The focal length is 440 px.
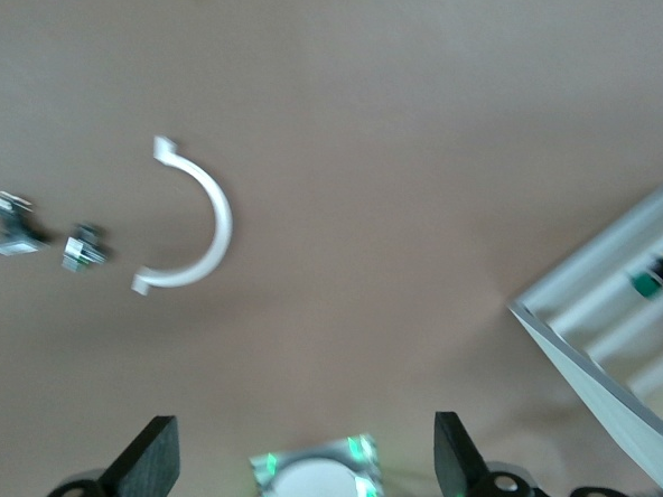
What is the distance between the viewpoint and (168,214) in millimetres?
538

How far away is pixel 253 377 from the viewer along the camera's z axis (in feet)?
2.04

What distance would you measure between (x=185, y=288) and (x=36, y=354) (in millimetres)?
224

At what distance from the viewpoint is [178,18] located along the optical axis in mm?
475

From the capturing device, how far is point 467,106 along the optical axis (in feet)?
1.74

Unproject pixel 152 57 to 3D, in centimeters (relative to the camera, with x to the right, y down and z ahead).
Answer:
(-19.7, -21.1, 48.4)

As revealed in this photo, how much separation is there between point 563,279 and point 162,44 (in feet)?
1.90

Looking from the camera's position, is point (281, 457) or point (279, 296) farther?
point (281, 457)

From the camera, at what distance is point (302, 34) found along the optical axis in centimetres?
49.1

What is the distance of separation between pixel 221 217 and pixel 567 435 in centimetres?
66.3

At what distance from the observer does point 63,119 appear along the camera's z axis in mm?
494

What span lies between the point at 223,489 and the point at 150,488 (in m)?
0.65

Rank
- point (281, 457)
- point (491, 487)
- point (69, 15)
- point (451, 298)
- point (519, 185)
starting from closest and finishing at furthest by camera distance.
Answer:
point (491, 487) < point (69, 15) < point (519, 185) < point (451, 298) < point (281, 457)

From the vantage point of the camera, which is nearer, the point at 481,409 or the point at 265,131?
the point at 265,131

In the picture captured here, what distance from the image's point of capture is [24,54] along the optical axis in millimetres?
472

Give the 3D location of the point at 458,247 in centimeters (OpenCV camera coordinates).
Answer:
(17.3, 0.0, 58.8)

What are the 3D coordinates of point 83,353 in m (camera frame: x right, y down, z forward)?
(-0.336, 0.142, 0.585)

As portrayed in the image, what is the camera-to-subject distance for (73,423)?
0.62 meters

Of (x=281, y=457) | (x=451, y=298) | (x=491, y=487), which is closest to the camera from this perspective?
(x=491, y=487)

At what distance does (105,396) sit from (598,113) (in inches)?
30.12

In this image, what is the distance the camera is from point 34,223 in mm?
525

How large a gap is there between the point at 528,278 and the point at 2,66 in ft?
2.27

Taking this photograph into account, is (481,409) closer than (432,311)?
No
